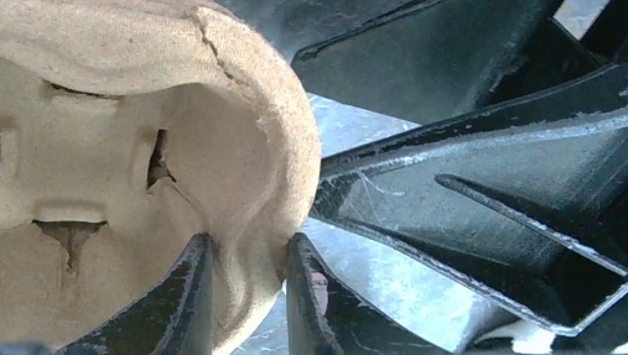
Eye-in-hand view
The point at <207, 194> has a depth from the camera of 5.7 in.
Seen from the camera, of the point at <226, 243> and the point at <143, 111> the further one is the point at <143, 111>.
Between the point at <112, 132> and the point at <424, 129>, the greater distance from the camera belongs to the point at <112, 132>.
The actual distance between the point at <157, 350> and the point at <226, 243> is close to 2.5 in.
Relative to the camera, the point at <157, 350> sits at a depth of 2.8 in.
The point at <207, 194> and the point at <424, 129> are 2.3 in apart.
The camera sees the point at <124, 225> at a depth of 6.5 in.
